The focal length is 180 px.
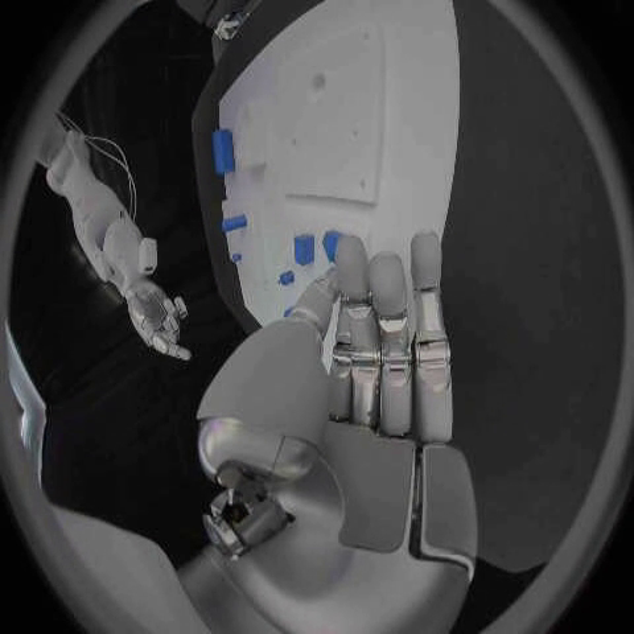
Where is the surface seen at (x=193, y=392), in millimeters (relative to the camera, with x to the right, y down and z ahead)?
(-506, 243, 583)

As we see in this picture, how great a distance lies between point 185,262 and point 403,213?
2.849ft

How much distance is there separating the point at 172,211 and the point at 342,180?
2.482 ft

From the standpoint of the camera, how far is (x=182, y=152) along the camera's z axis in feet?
1.392

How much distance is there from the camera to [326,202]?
149 mm

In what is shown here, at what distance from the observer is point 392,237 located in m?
0.119

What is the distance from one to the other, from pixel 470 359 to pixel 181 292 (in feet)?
3.205

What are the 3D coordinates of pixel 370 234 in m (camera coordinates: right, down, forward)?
(0.040, -0.052, 0.130)

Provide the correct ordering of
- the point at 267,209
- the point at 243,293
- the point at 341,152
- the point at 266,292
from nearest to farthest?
the point at 341,152 → the point at 267,209 → the point at 266,292 → the point at 243,293

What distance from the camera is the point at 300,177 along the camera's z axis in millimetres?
151

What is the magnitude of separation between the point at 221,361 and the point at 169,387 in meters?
0.262

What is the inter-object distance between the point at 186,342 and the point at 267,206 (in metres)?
0.834

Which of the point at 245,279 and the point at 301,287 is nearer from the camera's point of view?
the point at 301,287

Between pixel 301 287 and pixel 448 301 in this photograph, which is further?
pixel 301 287

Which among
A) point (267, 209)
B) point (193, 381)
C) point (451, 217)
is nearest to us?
point (451, 217)

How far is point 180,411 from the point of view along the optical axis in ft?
1.734

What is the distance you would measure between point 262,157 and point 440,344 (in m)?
0.238

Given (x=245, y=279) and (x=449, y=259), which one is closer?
(x=449, y=259)

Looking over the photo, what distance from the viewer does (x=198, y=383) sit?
2.001ft

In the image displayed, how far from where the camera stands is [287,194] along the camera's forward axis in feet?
0.586

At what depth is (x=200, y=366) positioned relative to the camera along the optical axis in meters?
0.661

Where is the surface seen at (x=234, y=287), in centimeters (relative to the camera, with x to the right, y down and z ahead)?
(-26.7, -7.6, 51.6)

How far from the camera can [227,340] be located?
751mm
